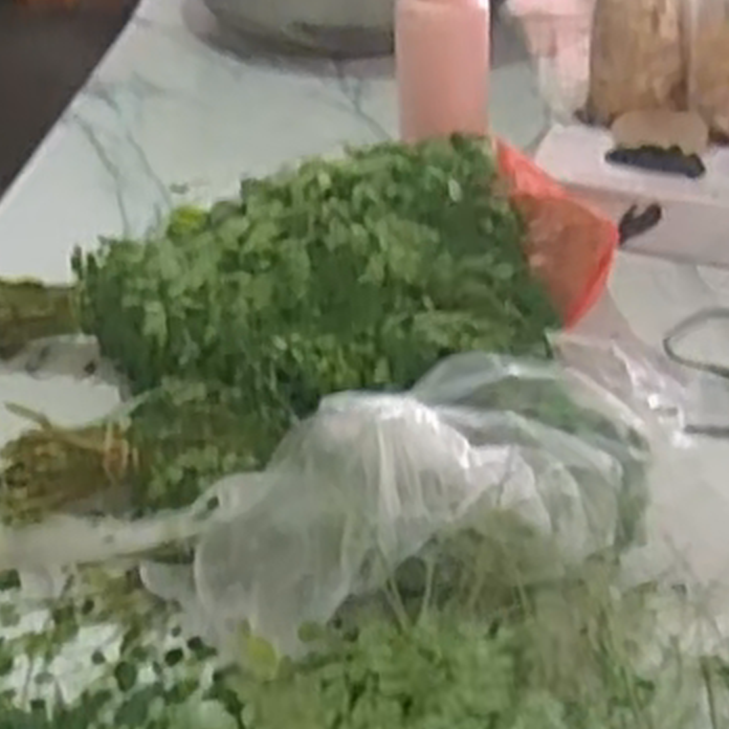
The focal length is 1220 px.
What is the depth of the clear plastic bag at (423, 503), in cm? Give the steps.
Endpoints: (191, 557), (643, 427)
Actual span ≈ 31.1 cm
Span in pixels = √((643 - 191)² + (557 - 427)²) = 470 px
Depth = focal length · actual span / span in pixels = 1220 · 31.1 / 470 = 80.7 cm
